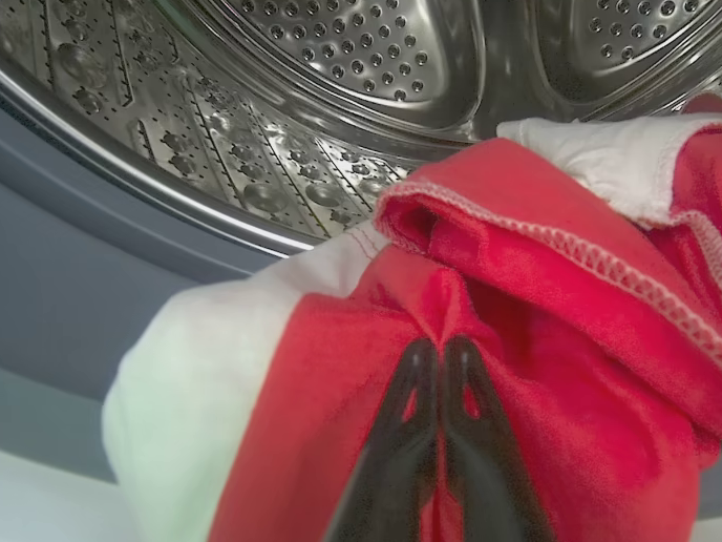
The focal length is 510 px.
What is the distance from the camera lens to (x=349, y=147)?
412mm

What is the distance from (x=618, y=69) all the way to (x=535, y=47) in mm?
64

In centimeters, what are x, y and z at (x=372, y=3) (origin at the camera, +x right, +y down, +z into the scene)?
(1.0, -19.9, 39.1)

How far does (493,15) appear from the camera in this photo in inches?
14.61

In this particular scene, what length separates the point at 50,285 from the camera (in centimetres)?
12.8

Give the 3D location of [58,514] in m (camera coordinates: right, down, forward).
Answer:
(-0.091, 0.073, 0.160)

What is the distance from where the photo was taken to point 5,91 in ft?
0.516

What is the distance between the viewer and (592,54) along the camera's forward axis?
36.2cm

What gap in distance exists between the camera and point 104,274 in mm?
136

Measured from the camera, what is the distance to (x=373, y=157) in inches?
16.09

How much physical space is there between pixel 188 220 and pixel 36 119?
0.049 meters

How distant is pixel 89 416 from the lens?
0.396 feet

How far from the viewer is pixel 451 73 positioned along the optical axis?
0.408 metres

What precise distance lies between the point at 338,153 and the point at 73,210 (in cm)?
27.3

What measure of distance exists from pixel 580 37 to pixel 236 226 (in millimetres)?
314

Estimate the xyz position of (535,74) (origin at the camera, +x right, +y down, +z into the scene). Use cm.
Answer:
(13.3, -15.0, 37.9)
